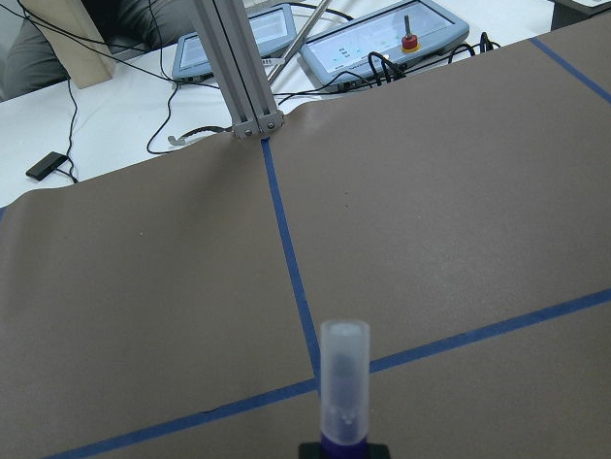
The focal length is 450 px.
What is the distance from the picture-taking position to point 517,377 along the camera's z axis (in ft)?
1.090

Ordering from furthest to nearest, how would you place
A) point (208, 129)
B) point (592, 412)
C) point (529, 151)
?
point (208, 129), point (529, 151), point (592, 412)

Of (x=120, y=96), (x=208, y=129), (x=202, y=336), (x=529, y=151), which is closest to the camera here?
(x=202, y=336)

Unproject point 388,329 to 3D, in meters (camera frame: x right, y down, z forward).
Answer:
(0.071, 0.085, 0.383)

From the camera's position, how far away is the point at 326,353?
160 mm

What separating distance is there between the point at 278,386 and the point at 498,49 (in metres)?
0.543

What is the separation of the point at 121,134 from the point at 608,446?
937 millimetres

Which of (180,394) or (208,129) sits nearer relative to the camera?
(180,394)

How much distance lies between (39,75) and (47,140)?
360 millimetres

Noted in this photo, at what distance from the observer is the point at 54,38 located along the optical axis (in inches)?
41.18

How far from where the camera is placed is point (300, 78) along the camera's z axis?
35.42 inches

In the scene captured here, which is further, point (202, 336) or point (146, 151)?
point (146, 151)

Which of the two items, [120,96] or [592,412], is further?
[120,96]

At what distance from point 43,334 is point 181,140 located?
0.479m

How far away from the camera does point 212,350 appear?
1.345 feet

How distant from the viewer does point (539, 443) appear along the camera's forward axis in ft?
0.984

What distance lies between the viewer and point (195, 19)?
0.510 meters

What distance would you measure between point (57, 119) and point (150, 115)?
0.271m

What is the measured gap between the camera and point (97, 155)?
0.905 m

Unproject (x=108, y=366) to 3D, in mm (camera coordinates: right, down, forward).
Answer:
(-187, 130, 425)

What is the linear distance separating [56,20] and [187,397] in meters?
1.006

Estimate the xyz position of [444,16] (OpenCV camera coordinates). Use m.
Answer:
(0.269, -0.411, 0.863)

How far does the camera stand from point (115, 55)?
122.7 centimetres
